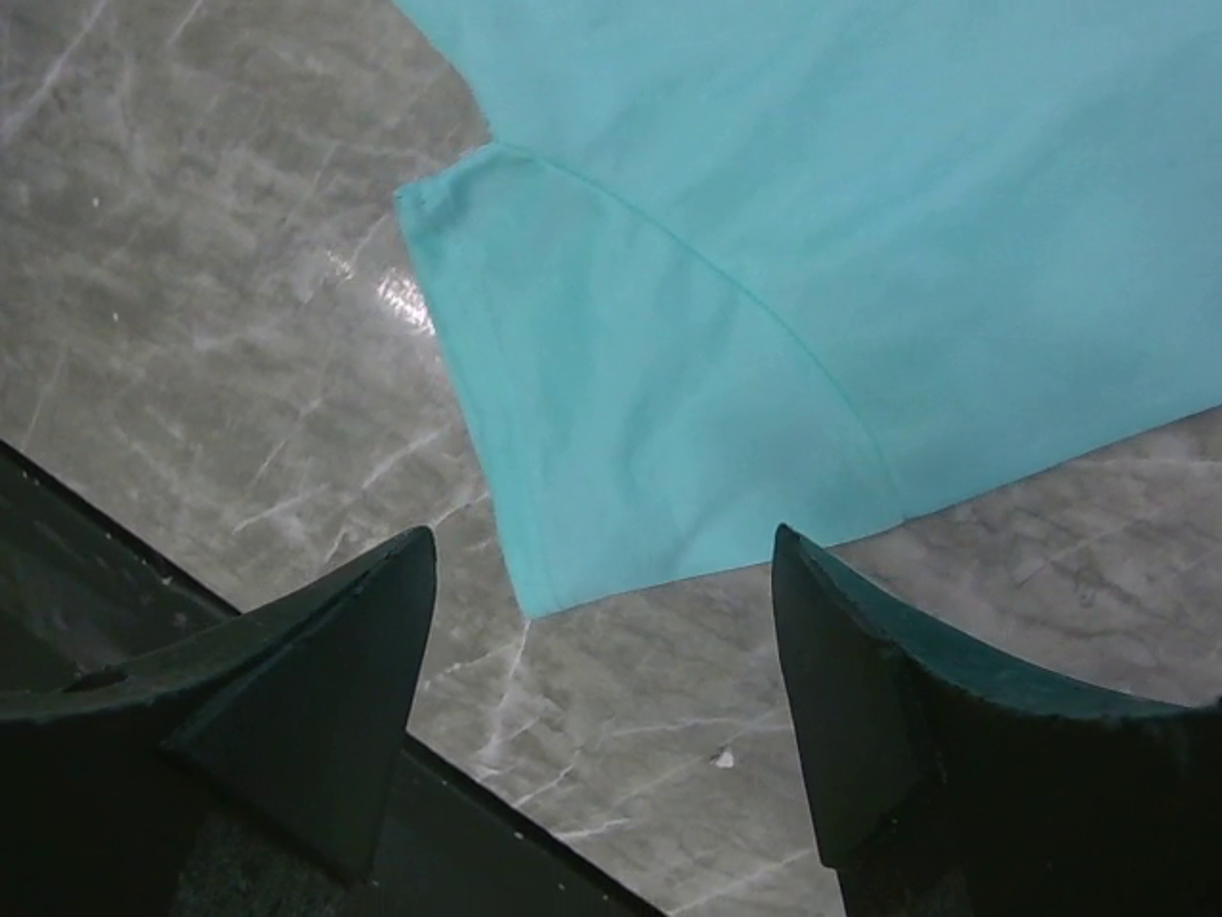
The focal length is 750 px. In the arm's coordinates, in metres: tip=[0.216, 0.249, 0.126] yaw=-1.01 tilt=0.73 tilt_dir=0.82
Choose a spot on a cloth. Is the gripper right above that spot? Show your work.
Cloth: at (829, 268)
Spot straight below the gripper: (689, 453)
Offset right in the image ≈ 0.044 m
Offset up in the image ≈ 0.061 m
Image right, in the arm's axes = (cos(yaw), sin(yaw)) = (cos(-1.01), sin(-1.01)) = (0.532, -0.847)
Image up, in the arm's axes = (-sin(yaw), cos(yaw)) = (0.847, 0.532)
Move = offset right * image right + offset up * image up = 0.044 * (0.532, -0.847) + 0.061 * (0.847, 0.532) = (0.075, -0.005) m
New position = tip + move = (0.216, 0.249) + (0.075, -0.005) = (0.291, 0.244) m
Length of the move = sqrt(0.075^2 + (-0.005)^2) = 0.075 m
Lined up (within 0.02 m)? 0.075 >= 0.02, so no
